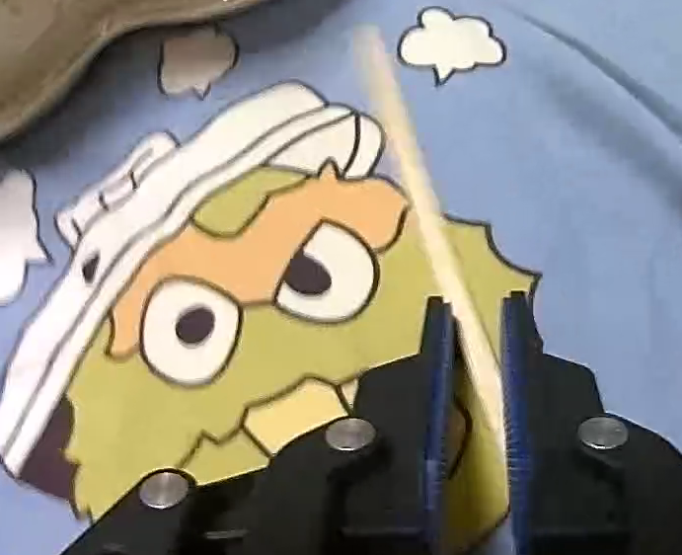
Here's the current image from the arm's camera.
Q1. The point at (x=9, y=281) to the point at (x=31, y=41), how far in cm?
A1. About 7.2 cm

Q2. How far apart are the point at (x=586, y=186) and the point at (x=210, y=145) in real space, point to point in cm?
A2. About 10.4 cm

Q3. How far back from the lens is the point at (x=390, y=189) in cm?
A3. About 15.1 cm

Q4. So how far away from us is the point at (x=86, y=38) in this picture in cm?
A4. About 17.3 cm

